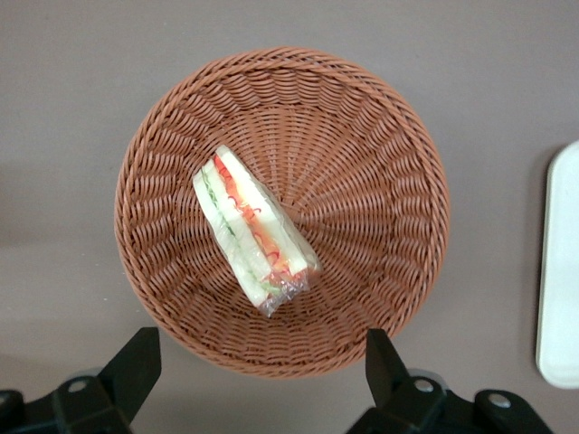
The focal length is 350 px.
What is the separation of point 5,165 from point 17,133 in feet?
0.113

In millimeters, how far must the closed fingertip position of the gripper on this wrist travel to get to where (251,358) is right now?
187

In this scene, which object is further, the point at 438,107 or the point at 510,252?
the point at 510,252

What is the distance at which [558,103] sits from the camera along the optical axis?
13.52 inches

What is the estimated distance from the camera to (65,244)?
362mm

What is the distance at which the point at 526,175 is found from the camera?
0.355 metres

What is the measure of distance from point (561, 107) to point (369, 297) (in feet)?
0.873

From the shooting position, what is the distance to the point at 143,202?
315mm

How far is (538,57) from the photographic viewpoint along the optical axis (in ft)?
1.105

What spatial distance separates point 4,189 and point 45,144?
64mm

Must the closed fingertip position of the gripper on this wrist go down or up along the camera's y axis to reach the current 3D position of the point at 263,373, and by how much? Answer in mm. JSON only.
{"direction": "down", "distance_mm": 90}

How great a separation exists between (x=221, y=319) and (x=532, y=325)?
1.100 ft

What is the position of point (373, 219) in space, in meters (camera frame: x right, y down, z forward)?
(0.080, -0.002, 0.347)

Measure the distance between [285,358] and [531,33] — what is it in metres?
0.390

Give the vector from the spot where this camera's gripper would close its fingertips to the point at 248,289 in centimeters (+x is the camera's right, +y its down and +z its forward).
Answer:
(-1.8, -0.6, 7.6)

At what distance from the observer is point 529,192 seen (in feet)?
1.173

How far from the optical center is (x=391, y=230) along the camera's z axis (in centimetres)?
34.7

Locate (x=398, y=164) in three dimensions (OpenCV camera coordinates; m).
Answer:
(0.097, -0.053, 0.319)

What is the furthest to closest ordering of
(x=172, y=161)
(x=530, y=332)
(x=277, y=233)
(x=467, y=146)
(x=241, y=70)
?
(x=530, y=332) → (x=467, y=146) → (x=172, y=161) → (x=241, y=70) → (x=277, y=233)

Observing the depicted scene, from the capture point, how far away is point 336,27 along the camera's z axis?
0.331 meters

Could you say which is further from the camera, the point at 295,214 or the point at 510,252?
the point at 510,252

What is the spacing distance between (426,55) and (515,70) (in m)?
0.088

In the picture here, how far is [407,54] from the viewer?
0.335 metres

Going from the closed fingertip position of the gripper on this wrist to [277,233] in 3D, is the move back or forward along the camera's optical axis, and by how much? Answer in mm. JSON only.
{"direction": "forward", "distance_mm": 88}

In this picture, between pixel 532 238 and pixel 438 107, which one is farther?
pixel 532 238

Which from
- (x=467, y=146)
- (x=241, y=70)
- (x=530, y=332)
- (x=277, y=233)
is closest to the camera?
(x=277, y=233)

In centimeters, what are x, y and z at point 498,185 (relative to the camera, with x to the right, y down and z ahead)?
(21.1, -3.7, 35.6)
